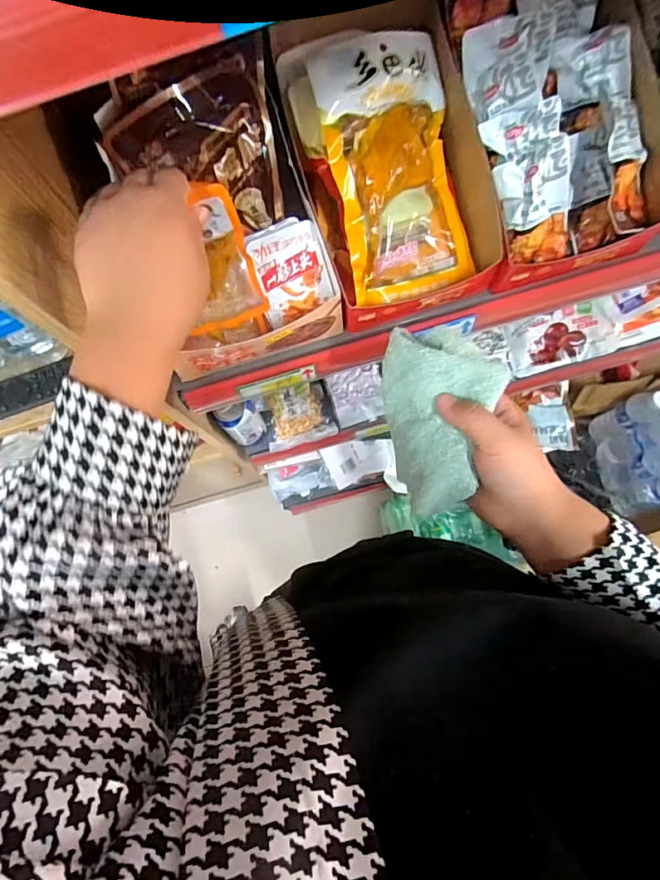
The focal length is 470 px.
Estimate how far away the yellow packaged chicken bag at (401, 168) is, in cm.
45.2
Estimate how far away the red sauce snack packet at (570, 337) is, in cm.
82.2
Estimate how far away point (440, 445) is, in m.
0.342
